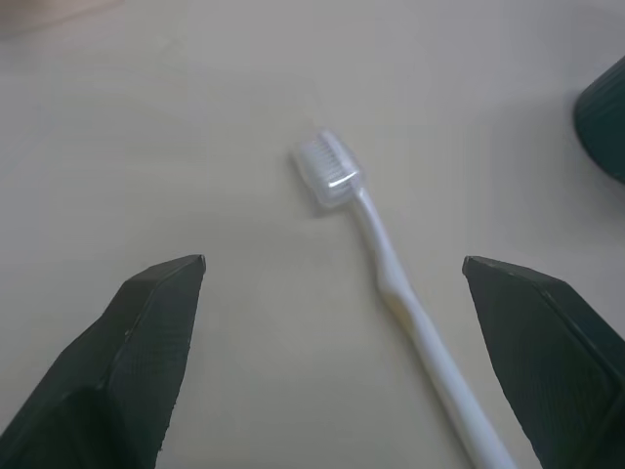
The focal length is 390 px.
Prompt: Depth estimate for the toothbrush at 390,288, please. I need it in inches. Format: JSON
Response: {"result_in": 6.1}

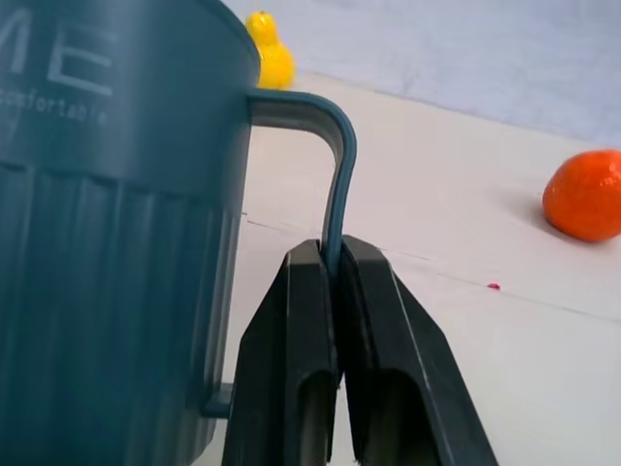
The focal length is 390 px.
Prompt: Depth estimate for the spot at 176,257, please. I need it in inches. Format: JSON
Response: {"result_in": 3.0}

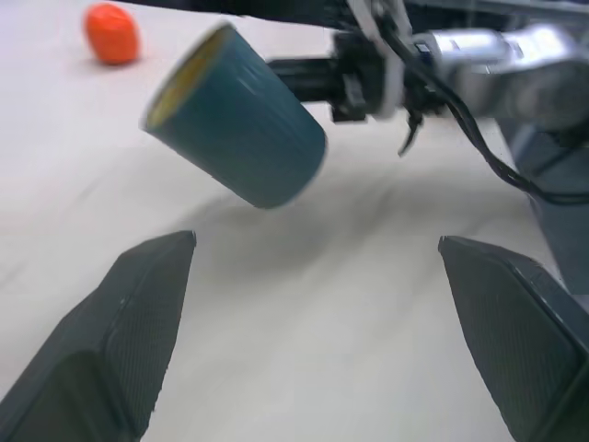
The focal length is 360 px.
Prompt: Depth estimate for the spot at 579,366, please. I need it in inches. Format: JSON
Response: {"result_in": 2.2}

